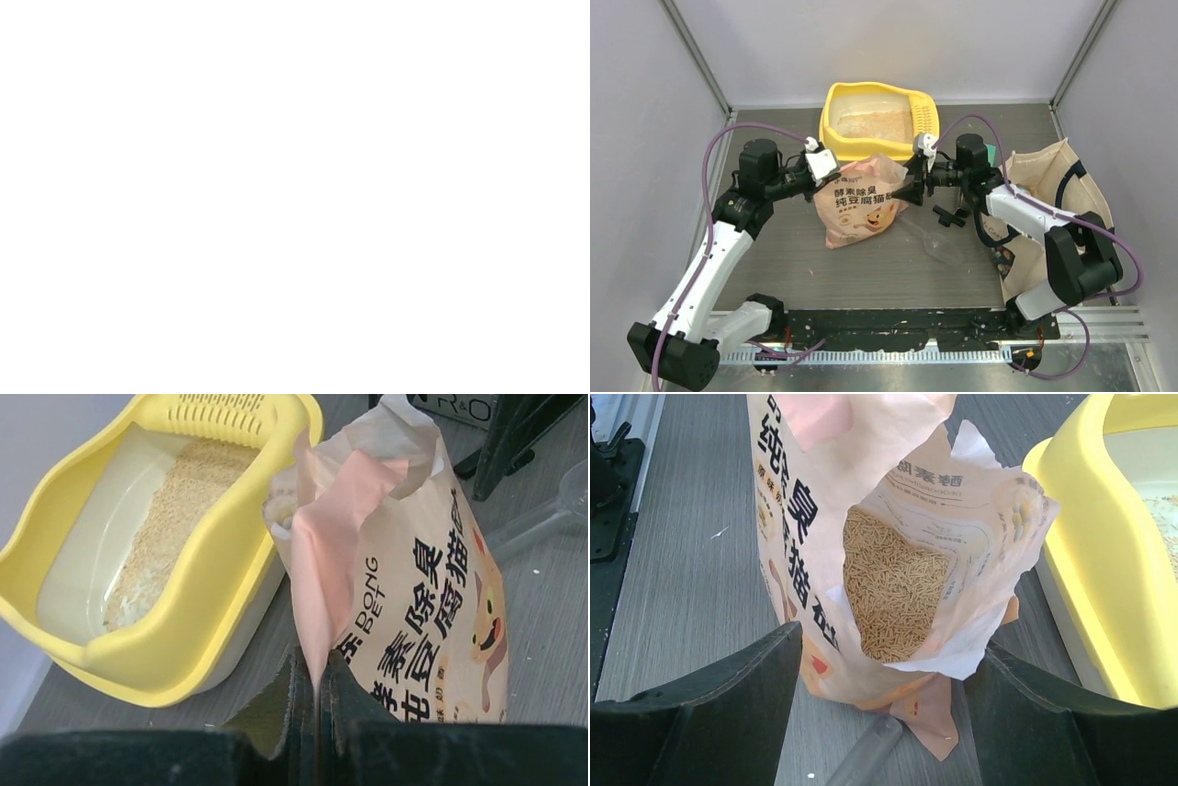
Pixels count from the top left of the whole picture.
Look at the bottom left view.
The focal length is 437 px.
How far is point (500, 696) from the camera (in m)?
0.303
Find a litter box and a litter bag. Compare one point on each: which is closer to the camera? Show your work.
Litter box: pixel (191, 602), depth ≈ 36.0 cm
Litter bag: pixel (414, 591), depth ≈ 20.5 cm
Compare the depths: 20.5 < 36.0
Closer to the camera: litter bag
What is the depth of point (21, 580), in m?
0.459
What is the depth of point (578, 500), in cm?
39.5
